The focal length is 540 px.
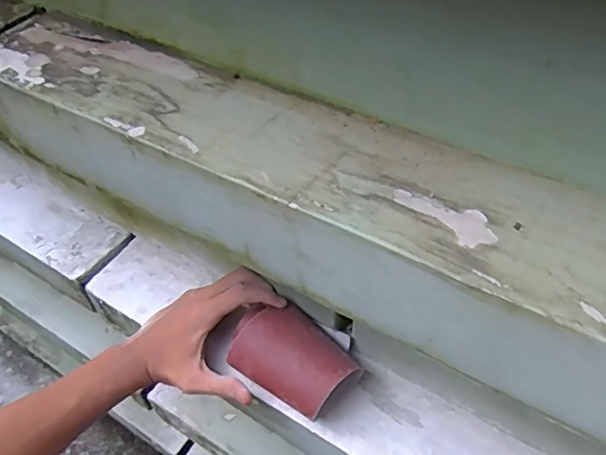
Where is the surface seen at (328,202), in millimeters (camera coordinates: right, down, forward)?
(13, -13, 280)

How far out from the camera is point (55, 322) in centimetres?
93.0

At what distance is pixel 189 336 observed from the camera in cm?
50.0

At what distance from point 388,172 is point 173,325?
302 mm

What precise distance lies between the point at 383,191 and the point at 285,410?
0.977 feet

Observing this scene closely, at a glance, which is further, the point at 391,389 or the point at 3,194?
the point at 3,194

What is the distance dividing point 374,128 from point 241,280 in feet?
0.795

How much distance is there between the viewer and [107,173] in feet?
1.249

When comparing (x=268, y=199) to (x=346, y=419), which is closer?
(x=268, y=199)

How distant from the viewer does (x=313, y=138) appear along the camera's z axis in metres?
0.317

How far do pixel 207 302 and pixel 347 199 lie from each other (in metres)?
0.265

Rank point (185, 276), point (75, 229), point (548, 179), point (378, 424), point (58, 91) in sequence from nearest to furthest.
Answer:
1. point (548, 179)
2. point (58, 91)
3. point (378, 424)
4. point (185, 276)
5. point (75, 229)

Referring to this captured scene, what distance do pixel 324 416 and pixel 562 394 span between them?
0.890 feet

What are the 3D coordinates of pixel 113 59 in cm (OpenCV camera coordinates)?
(-13.6, -12.1, 38.7)

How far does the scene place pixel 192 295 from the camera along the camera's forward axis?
533 mm

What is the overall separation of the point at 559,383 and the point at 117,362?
15.27 inches

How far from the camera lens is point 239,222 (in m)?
0.324

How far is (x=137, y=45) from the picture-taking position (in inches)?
15.59

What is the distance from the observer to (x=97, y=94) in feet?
1.173

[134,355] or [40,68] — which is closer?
[40,68]

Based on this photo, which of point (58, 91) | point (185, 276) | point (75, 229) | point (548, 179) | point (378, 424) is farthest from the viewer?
point (75, 229)

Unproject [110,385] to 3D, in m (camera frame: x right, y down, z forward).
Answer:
(-0.172, 0.141, 0.480)

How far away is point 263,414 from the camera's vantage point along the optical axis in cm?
52.6
